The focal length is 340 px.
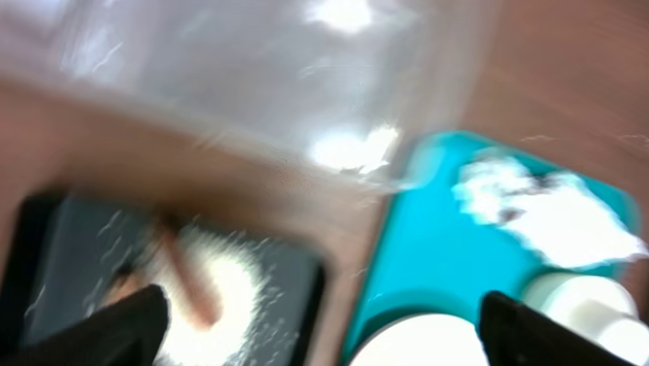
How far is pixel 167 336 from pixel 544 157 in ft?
1.486

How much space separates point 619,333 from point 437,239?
189 millimetres

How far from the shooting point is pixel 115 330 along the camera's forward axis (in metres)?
0.072

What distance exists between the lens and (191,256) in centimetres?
32.4

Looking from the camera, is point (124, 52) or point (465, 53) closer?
point (124, 52)

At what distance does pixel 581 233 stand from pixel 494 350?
35.3 centimetres

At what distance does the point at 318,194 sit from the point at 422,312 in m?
0.182

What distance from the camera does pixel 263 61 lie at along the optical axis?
32.1 centimetres

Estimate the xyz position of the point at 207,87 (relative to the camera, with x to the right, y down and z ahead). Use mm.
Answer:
(-110, -90, 313)

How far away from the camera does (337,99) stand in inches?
13.25

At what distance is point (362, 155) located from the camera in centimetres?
34.7

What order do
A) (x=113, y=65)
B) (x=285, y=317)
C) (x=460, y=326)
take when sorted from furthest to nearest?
1. (x=460, y=326)
2. (x=285, y=317)
3. (x=113, y=65)

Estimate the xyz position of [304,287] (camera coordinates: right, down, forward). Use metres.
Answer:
(-0.021, 0.108, 0.348)

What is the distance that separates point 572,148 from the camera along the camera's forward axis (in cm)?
39.2

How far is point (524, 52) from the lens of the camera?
0.370m

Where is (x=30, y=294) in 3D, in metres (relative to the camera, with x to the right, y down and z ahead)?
(-0.267, 0.101, 0.300)

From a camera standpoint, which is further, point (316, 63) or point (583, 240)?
point (583, 240)

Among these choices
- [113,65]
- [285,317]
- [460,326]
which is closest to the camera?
[113,65]

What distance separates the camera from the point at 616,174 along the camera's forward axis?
1.334 ft

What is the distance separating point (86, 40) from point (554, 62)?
0.479 meters

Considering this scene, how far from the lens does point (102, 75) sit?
296mm

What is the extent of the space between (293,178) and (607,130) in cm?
38.1

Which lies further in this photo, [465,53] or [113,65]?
[465,53]
